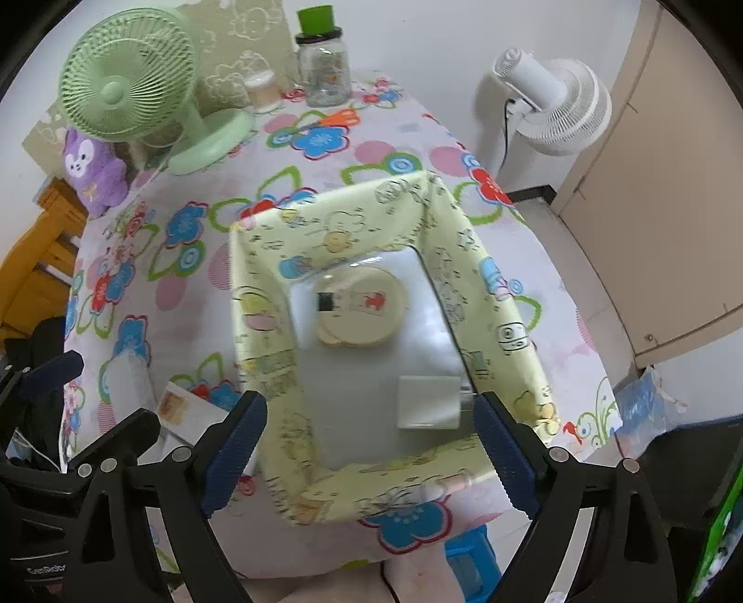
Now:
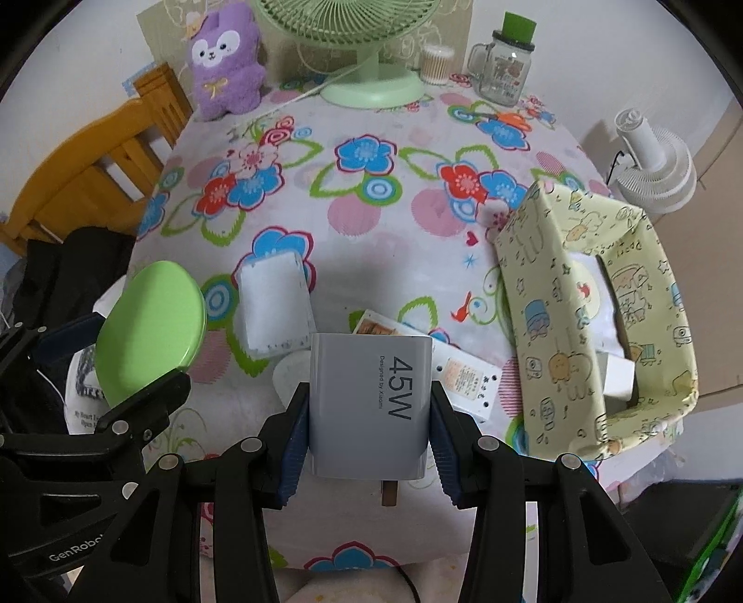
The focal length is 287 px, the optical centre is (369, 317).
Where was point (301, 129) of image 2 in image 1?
[148, 212]
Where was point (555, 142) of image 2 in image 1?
[390, 122]
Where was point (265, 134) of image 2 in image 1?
[128, 225]
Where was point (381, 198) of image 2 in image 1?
[190, 266]
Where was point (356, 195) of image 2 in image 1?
[174, 270]
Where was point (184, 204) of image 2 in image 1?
[85, 304]
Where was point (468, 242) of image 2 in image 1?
hidden
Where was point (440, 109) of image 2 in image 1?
[259, 142]
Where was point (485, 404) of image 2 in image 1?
hidden
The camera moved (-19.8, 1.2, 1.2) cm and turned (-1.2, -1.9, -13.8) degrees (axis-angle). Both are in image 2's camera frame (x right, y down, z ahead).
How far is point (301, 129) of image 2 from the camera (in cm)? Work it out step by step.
Same point in image 1: (148, 212)
Lens distortion: too large to triangulate
Estimated depth ~ 33.5 cm
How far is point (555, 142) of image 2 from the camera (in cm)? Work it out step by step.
Same point in image 1: (390, 122)
Lens distortion: too large to triangulate
Estimated depth ~ 33.4 cm
